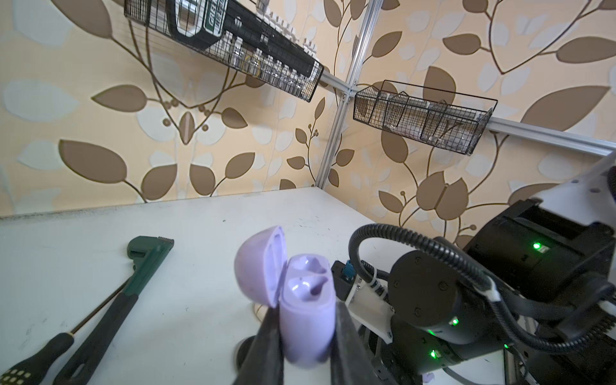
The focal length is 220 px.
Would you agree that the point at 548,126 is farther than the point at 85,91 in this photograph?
Yes

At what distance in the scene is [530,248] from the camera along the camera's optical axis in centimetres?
18.8

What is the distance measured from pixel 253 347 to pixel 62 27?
0.557 m

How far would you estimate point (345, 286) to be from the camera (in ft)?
0.826

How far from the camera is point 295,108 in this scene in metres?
0.758

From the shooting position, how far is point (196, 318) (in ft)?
1.000

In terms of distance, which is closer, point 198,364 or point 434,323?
point 434,323

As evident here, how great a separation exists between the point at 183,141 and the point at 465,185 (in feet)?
2.718

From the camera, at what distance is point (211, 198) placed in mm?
620

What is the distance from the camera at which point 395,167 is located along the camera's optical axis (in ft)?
2.685

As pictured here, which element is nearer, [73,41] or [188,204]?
[73,41]

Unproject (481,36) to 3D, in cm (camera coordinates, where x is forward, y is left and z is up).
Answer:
(62.7, -50.6, 42.7)

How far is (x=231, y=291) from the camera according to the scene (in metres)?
0.360

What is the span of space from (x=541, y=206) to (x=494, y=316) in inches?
4.63

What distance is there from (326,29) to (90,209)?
2.597 ft

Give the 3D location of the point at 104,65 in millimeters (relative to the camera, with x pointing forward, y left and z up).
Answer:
(396, 375, 219)

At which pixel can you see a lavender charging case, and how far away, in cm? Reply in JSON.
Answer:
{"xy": [308, 309], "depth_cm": 6.8}

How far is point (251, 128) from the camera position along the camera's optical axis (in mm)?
666
